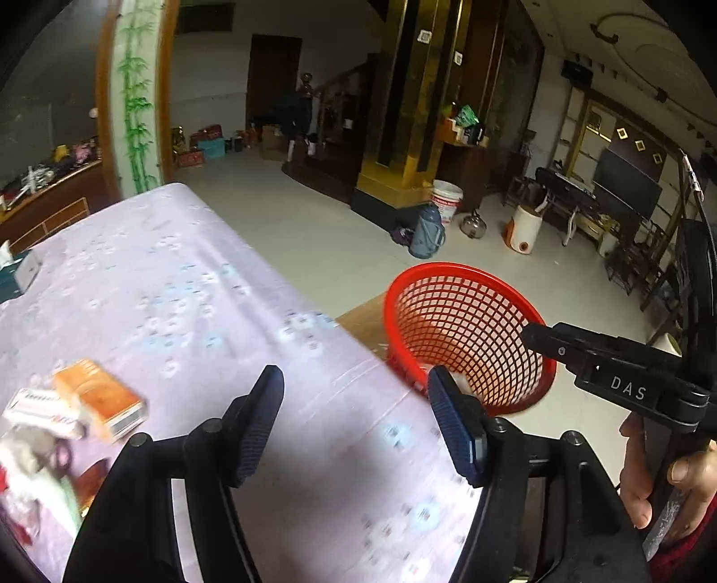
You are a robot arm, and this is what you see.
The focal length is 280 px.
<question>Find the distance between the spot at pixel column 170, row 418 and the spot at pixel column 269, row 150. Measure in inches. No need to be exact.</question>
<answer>Around 144 inches, point to point.</answer>
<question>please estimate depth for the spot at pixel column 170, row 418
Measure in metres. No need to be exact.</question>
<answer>I'd say 0.17 metres.</answer>
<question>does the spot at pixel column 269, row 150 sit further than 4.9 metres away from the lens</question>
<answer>No.</answer>
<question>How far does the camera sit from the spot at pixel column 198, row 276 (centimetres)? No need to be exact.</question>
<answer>The depth is 30 centimetres.</answer>
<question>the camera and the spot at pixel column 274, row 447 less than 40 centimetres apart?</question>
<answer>Yes.</answer>
